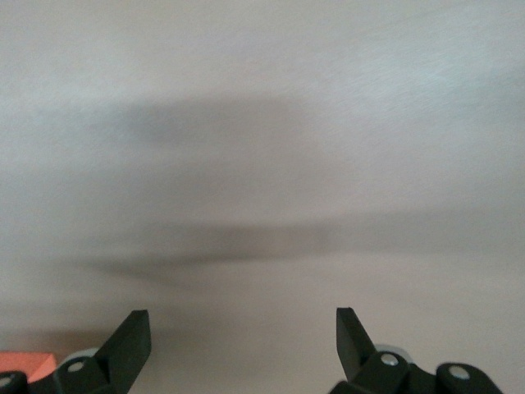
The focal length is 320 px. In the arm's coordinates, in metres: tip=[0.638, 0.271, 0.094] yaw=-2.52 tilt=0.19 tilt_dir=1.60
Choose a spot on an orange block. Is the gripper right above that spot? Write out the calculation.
Orange block: at (37, 365)
Going straight down, the gripper lands at: (263, 238)
Error right in the image: about -0.217 m
Error up in the image: about -0.130 m
Image right, in the arm's axes = (cos(yaw), sin(yaw)) = (cos(-2.52), sin(-2.52)) = (-0.813, -0.582)
Image up, in the arm's axes = (-sin(yaw), cos(yaw)) = (0.582, -0.813)
Move = error right * image right + error up * image up = -0.217 * (-0.813, -0.582) + (-0.130) * (0.582, -0.813) = (0.101, 0.232) m
New position = tip + move = (0.638, 0.271) + (0.101, 0.232) = (0.739, 0.503) m
Length of the move = sqrt(0.101^2 + 0.232^2) = 0.253 m
Lined up (within 0.02 m)? 0.253 >= 0.02, so no
